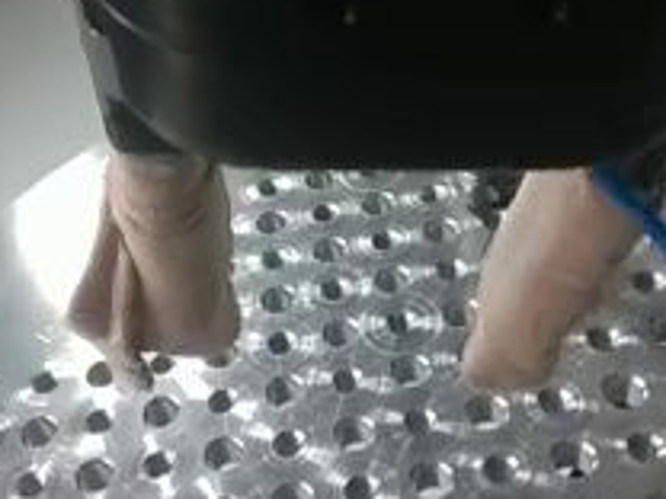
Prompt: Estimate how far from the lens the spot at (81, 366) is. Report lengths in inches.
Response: approx. 9.1 inches

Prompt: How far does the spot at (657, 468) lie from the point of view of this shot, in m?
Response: approx. 0.190 metres

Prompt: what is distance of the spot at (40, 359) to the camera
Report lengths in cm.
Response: approx. 23.4 centimetres

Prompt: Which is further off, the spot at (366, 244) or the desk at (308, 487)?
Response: the spot at (366, 244)

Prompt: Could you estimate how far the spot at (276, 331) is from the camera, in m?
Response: approx. 0.230 metres

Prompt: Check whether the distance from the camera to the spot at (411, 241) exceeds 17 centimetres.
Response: yes

